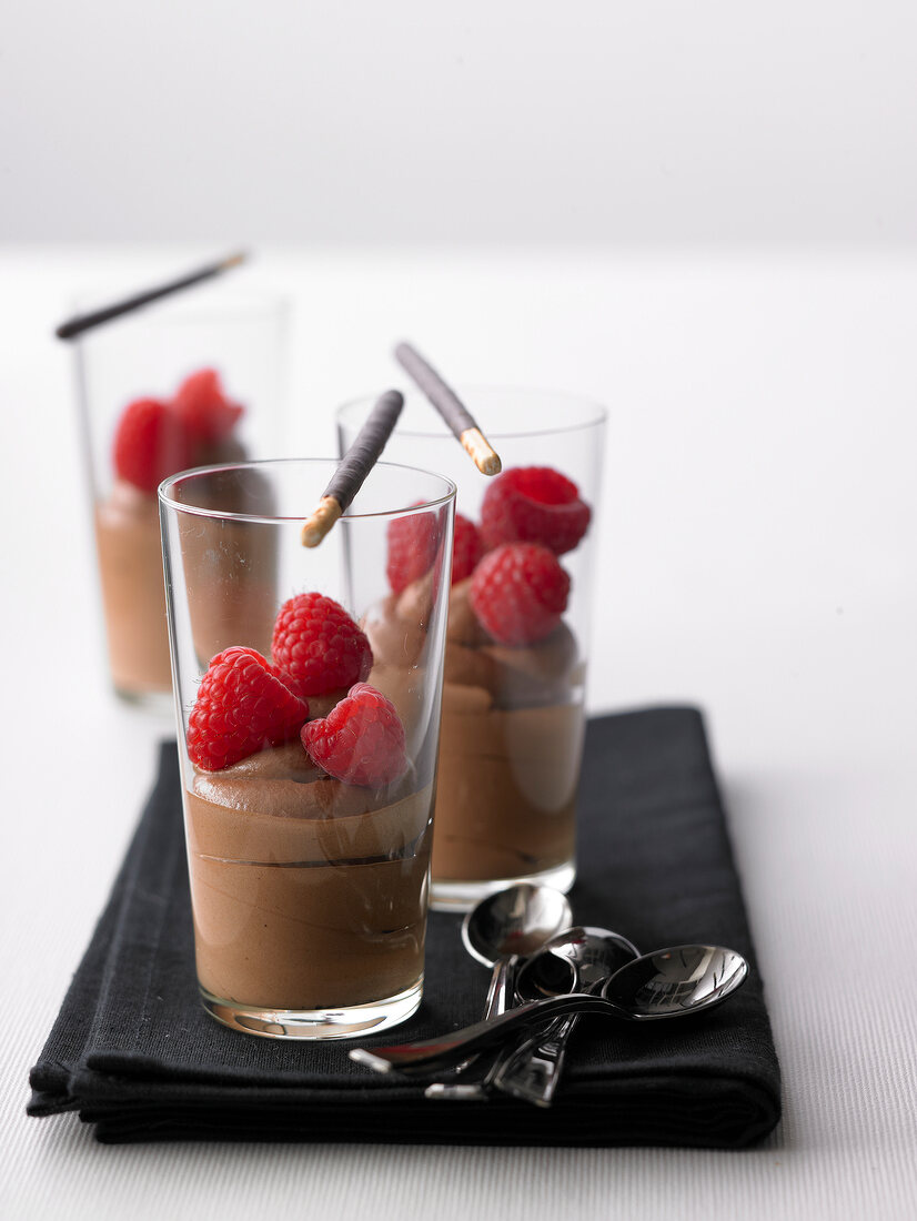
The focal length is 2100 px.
Tell me if the chocolate stick with gold tip at <144, 296> is nearer to the camera than 110 cm.
yes
Which is further off, the chocolate mousse dessert at <505, 687> or the raspberry on mousse at <241, 709>? Use a full sentence.
Comparing how far the chocolate mousse dessert at <505, 687> and the raspberry on mousse at <241, 709> are from the camera, the farther is the chocolate mousse dessert.
the depth at the metal spoon at <621, 1000>? No need to be exact. Use a full sentence.
Seen from the camera, the metal spoon at <621, 1000> lies at a depth of 47 cm.
